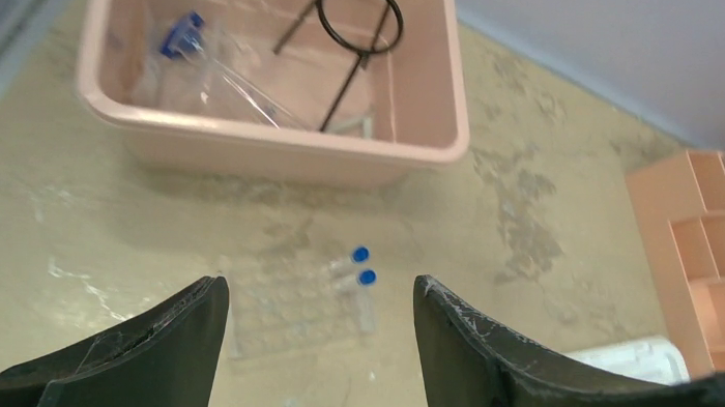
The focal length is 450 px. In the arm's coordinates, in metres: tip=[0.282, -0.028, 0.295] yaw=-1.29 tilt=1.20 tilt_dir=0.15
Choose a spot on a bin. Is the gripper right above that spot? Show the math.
Bin: at (245, 158)
Where the gripper would land: (227, 339)
Gap right in the picture: about -0.005 m (measured parallel to the ground, though from here the point appears right of the landing spot)
Gap up in the picture: about 0.144 m
Picture right, in the arm's axes = (cos(yaw), sin(yaw)) = (cos(-1.29), sin(-1.29)) = (0.277, -0.961)
Picture up, in the arm's axes = (-sin(yaw), cos(yaw)) = (0.961, 0.277)
Move = gap right * picture right + gap up * picture up = -0.005 * (0.277, -0.961) + 0.144 * (0.961, 0.277) = (0.137, 0.045) m
Target = tip + move = (0.282, -0.028) + (0.137, 0.045) = (0.419, 0.017) m
Length of the move = sqrt(0.137^2 + 0.045^2) = 0.144 m
Lined up (within 0.02 m)? 0.144 >= 0.02, so no
